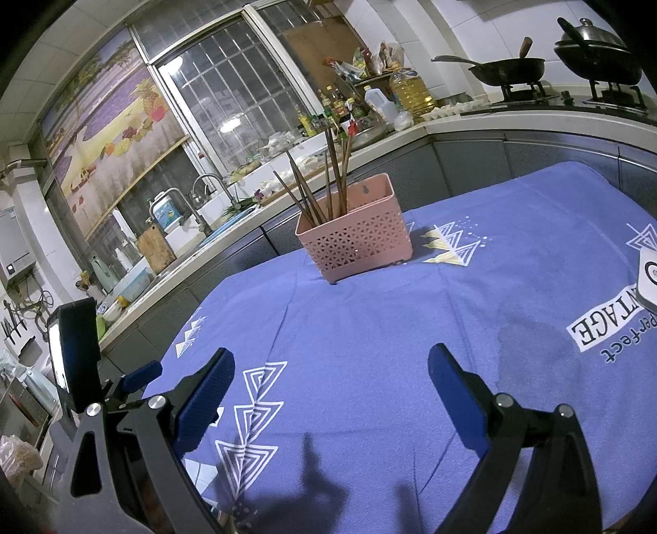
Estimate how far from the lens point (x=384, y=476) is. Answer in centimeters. Maybe 16.6cm.
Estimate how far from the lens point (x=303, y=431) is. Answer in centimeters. Maybe 24.1cm.
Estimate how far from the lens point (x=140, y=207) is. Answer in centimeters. Maybe 122.1cm.
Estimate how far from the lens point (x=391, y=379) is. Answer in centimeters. Maybe 24.5cm.
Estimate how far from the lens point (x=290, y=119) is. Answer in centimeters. Maybe 137.8cm.
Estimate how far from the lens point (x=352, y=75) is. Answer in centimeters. Maybe 99.8cm.
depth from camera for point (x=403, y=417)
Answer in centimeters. Depth: 20.5cm.
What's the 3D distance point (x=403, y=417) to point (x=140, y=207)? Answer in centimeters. Around 173.5cm.
